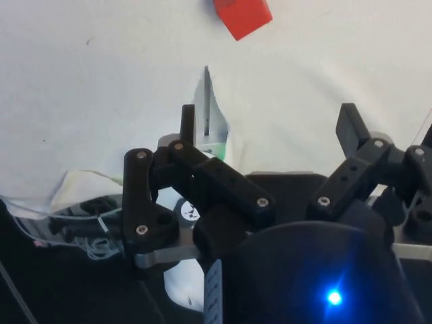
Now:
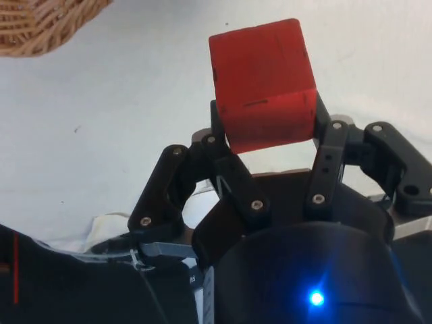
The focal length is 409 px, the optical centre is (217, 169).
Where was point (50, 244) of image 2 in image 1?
[12, 205]
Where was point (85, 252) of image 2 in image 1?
[45, 219]
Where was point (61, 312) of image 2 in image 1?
[0, 298]
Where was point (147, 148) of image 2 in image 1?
[143, 83]
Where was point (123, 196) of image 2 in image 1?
[104, 147]
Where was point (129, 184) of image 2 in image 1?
[114, 130]
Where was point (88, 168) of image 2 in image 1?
[83, 96]
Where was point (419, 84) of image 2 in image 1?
[377, 61]
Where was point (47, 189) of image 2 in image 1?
[36, 117]
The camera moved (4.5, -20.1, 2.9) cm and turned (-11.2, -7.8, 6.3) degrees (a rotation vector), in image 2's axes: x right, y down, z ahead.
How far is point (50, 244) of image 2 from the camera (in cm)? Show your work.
Match in image 1: (12, 205)
Lens distortion: small
Without the rotation = (12, 205) rotated by (11.2, 7.8, -6.3) degrees = (79, 143)
Shift in y = 143 − 244 = -101 px
Pixels from centre = 143 − 169 = -26 px
Depth = (focal length × move down − pixels from centre × move ahead) / shift = (409 × (-20.1) − (-26) × 2.9) / (-101) = (-8220.9 − (-75.4)) / (-101) = -8145.5 / (-101) = 80.6 cm
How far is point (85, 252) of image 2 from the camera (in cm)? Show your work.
Match in image 1: (45, 219)
Lens distortion: small
Without the rotation = (45, 219) rotated by (11.2, 7.8, -6.3) degrees = (110, 153)
Shift in y = 153 − 252 = -99 px
Pixels from centre = 153 − 169 = -16 px
Depth = (focal length × move down − pixels from centre × move ahead) / shift = (409 × (-20.1) − (-16) × 2.9) / (-99) = (-8220.9 − (-46.4)) / (-99) = -8174.5 / (-99) = 82.6 cm
